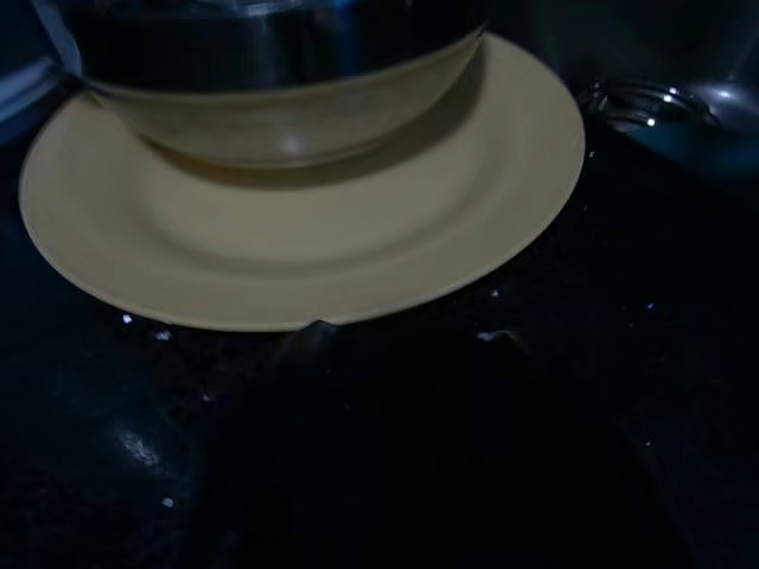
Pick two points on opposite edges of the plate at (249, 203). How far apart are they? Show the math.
Physical span ≈ 19.2 cm
Edges: (29, 235), (582, 155)
Span in the image = sqrt((582 - 29)^2 + (235 - 155)^2) = 559 px
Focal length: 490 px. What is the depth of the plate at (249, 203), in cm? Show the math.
Distance from the camera = focal length * physical span / span in the image = 490 * 19.2 / 559 = 16.8 cm
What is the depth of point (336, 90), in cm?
14.2
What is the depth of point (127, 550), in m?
0.10
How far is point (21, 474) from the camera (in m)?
0.12
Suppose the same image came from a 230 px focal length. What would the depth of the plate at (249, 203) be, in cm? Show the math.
Distance from the camera = focal length * physical span / span in the image = 230 * 19.2 / 559 = 7.9 cm
